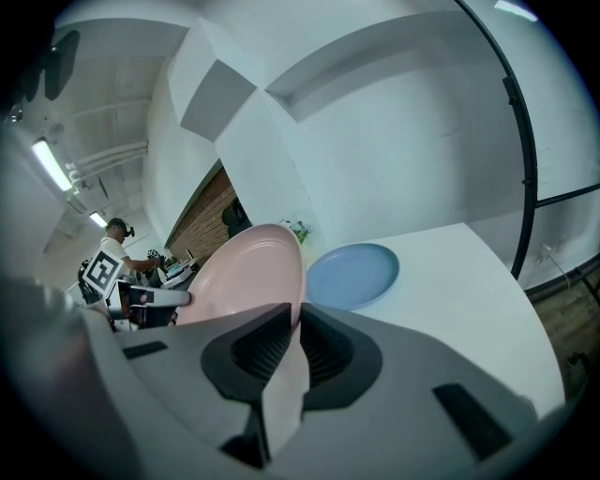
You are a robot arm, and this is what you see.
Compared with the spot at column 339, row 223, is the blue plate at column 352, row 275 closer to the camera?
yes
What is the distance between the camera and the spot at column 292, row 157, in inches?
19.2in
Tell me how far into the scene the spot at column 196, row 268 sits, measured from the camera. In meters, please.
1.300m
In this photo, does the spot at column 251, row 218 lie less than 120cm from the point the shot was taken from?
yes
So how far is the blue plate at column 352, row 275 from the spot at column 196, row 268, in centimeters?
156.8cm
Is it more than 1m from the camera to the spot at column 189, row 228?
yes
